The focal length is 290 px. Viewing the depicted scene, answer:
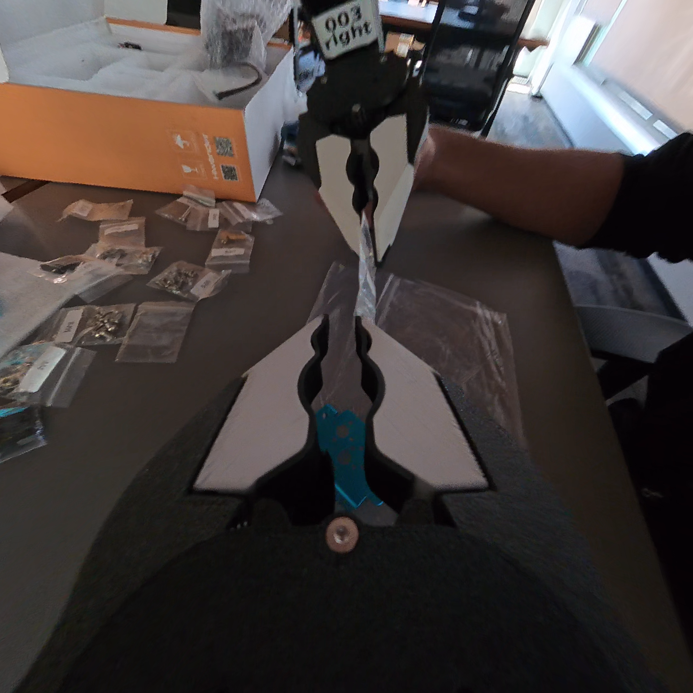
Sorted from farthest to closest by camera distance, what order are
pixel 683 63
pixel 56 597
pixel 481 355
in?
pixel 683 63
pixel 481 355
pixel 56 597

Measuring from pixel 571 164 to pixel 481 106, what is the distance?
1.985m

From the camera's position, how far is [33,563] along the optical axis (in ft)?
0.454

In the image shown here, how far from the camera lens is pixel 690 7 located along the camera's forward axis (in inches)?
75.63

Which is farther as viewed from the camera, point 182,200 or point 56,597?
point 182,200

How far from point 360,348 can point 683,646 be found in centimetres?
22.3

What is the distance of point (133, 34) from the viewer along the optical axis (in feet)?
1.472

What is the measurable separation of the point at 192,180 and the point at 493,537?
0.393m

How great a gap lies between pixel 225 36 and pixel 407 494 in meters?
0.576

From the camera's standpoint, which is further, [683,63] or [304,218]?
[683,63]

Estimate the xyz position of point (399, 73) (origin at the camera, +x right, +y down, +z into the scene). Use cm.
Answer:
(3.5, -18.3, 19.5)

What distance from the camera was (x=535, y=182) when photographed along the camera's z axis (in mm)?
316

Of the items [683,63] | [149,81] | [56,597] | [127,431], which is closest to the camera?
[56,597]

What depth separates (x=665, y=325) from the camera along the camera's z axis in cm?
40.7

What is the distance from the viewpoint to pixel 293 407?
83mm

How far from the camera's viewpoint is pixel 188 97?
0.361m

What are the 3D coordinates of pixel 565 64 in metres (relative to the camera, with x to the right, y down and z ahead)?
(2.669, -3.438, 3.539)

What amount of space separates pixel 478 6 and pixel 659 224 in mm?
1941

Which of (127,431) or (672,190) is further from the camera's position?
(672,190)

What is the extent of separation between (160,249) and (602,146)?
3.410 meters

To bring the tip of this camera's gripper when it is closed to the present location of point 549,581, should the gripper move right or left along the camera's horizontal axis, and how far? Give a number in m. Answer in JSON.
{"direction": "right", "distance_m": 0.034}

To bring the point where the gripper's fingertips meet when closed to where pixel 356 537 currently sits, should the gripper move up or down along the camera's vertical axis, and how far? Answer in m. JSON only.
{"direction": "down", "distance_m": 0.048}

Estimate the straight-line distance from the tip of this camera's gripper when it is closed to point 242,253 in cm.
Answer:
17.6

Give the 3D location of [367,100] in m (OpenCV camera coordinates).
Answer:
(0.014, -0.166, 0.196)

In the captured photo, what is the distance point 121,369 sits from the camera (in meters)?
0.201

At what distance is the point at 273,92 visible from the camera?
36.7 centimetres

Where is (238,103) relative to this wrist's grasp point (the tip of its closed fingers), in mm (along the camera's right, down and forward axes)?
(-144, -310, 234)
